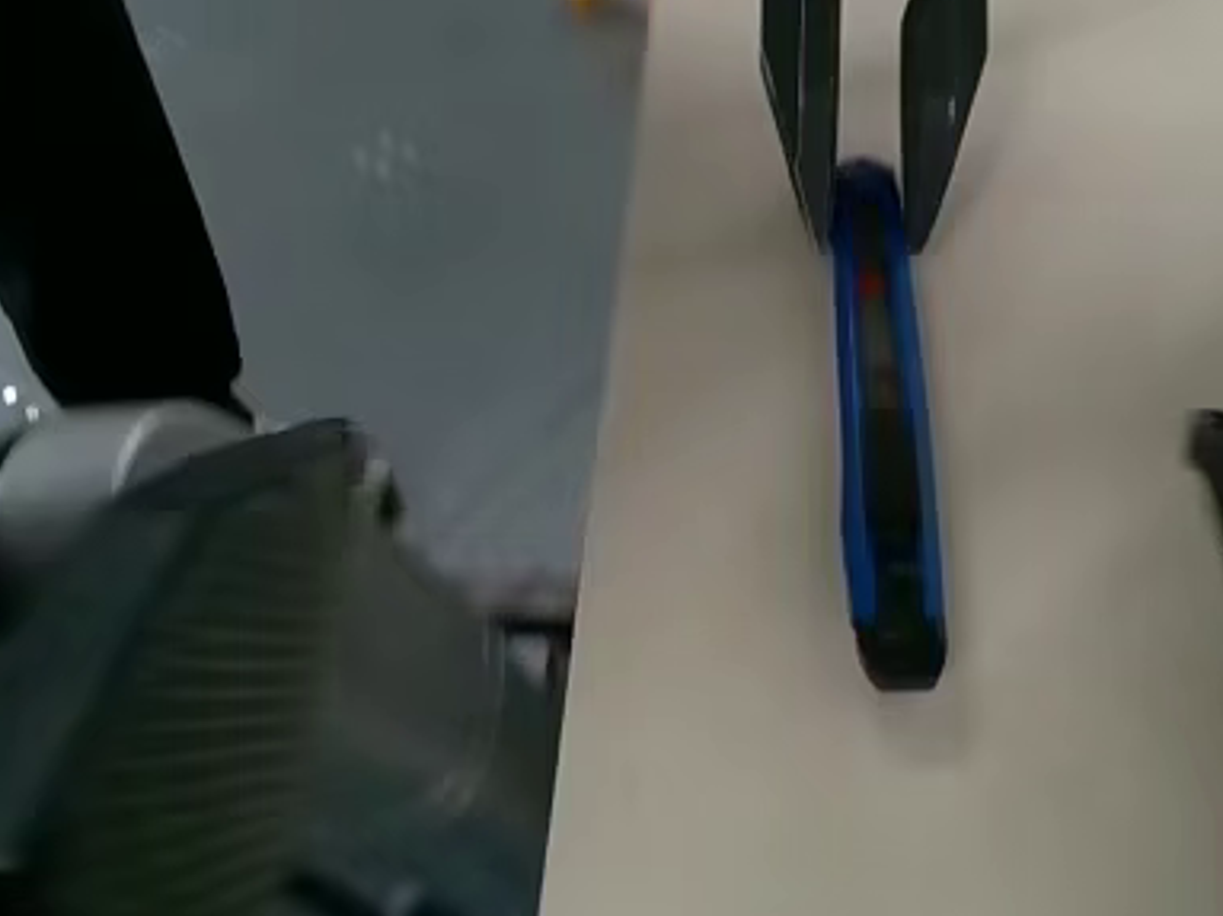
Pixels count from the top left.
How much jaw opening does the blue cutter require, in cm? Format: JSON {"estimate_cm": 1.4}
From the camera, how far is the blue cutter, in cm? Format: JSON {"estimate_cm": 21.0}
